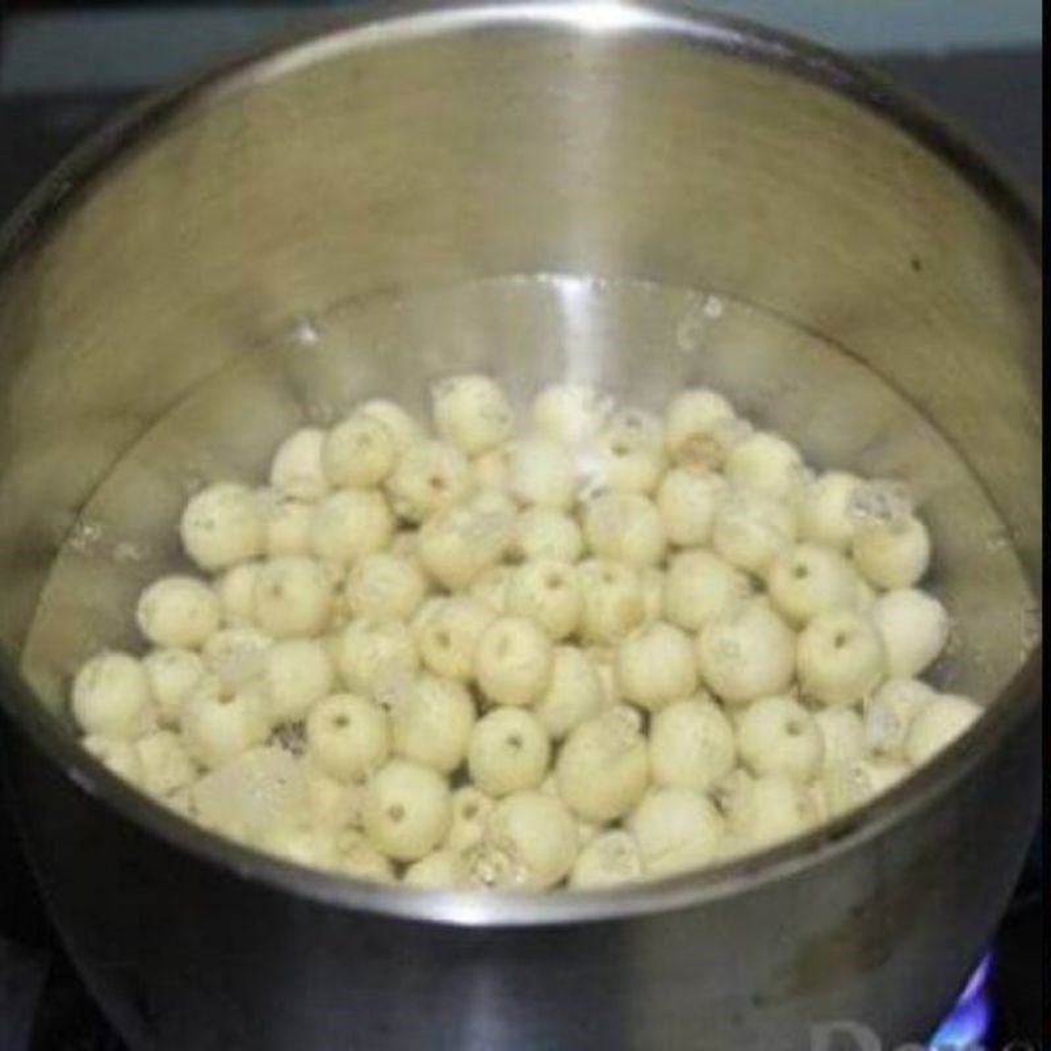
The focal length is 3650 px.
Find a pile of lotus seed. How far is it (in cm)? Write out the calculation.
Location: (531, 645)
Edges: (78, 678), (945, 619)
Apparent size = sqrt((945 - 78)**2 + (678 - 619)**2) = 869 px
Physical size ~ 13.5 cm
Depth = focal length * physical size / apparent size = 3650 * 13.5 / 869 = 56.7 cm
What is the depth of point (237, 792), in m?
0.547
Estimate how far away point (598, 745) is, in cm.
54.6
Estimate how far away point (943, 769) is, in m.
0.464
